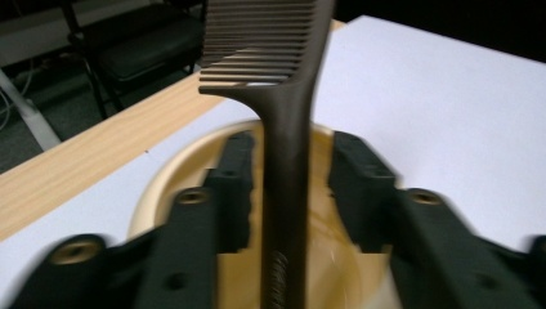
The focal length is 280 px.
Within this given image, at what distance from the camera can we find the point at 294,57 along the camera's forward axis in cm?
10.0

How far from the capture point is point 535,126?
26.6 centimetres

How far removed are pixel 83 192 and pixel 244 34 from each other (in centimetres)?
19.6

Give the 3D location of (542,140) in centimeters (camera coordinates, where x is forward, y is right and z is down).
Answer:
(25.3, 24.6, -1.2)

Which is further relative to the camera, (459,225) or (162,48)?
(162,48)

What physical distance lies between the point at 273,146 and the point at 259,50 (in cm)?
3.5

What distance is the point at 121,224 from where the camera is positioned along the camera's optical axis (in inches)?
7.80

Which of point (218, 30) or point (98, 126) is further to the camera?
point (98, 126)

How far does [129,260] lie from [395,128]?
255 mm

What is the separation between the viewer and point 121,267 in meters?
0.065

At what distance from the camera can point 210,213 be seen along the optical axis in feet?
0.221

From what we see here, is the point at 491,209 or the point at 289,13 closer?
the point at 289,13

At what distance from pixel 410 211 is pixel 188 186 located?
8.2 cm

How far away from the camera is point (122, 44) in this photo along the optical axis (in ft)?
2.869

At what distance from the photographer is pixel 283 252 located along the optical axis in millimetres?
100

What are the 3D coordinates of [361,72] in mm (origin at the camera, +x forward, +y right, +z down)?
(330, 104, -97)

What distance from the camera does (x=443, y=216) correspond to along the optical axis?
6.5 centimetres

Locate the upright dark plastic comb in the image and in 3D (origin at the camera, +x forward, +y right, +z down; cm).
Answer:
[283,129], at (9.9, 0.4, -0.9)
